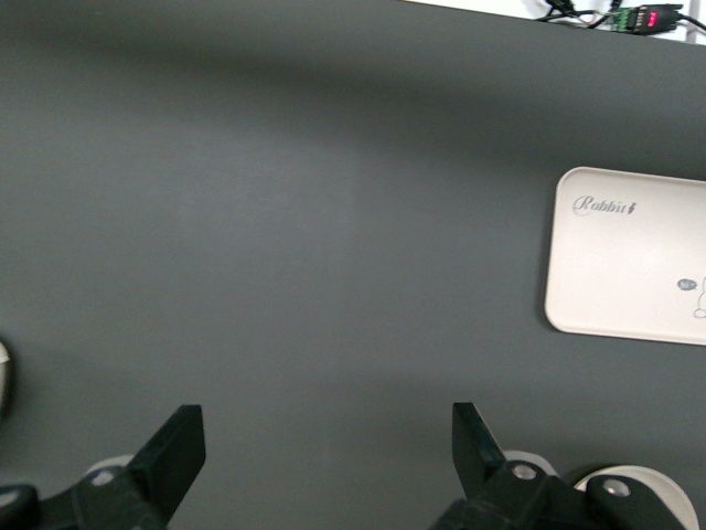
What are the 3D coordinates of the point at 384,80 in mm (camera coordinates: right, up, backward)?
(37, 249, -559)

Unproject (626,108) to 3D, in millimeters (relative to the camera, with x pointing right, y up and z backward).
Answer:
(368, 220, -578)

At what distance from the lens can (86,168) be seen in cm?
53.7

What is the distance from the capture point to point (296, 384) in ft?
1.82

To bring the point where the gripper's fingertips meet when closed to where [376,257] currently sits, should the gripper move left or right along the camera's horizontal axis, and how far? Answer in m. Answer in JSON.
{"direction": "right", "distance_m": 0.037}

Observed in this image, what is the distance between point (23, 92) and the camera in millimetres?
532

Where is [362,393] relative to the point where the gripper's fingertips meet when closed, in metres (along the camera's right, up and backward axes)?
(0.018, -0.100, -0.395)

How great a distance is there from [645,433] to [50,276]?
0.81 metres

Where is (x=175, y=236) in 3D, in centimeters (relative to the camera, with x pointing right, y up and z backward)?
(-23.0, 4.2, -54.4)

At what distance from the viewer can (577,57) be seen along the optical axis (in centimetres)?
57.4

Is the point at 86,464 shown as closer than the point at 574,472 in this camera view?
Yes

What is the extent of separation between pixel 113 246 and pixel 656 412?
0.76 m

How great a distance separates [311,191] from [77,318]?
1.107ft

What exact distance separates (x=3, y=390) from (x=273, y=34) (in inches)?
21.88

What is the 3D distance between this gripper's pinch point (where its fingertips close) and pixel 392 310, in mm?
400

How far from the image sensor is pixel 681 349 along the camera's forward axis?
585 millimetres

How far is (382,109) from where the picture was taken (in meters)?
0.56

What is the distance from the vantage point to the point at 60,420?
1.761 ft

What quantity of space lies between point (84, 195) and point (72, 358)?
20.6cm

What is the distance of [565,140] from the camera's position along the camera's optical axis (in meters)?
0.57

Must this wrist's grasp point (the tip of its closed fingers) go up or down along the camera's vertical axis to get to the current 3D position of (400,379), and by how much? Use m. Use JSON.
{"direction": "down", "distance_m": 0.082}

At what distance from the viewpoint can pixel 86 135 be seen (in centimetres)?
53.6

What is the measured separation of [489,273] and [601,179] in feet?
0.66

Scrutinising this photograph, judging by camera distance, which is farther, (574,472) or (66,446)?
(574,472)
